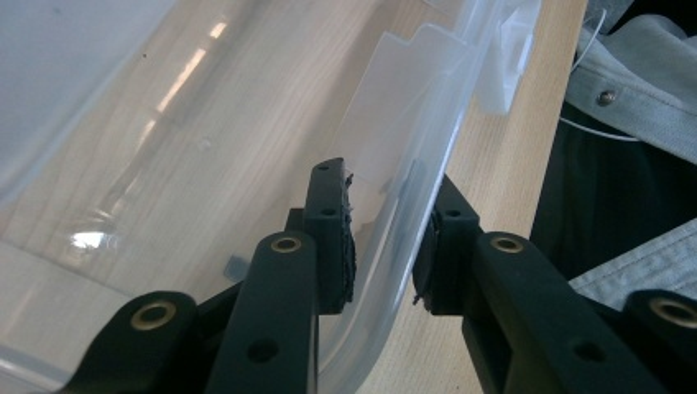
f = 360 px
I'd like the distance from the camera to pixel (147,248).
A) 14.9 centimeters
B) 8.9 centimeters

A)

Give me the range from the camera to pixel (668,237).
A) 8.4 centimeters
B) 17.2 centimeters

B)

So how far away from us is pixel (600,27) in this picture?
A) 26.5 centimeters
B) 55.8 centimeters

A)

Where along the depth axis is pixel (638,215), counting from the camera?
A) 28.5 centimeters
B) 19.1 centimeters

B)

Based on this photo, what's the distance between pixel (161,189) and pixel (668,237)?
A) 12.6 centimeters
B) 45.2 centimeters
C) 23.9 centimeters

C)

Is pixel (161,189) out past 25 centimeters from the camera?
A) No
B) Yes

A)

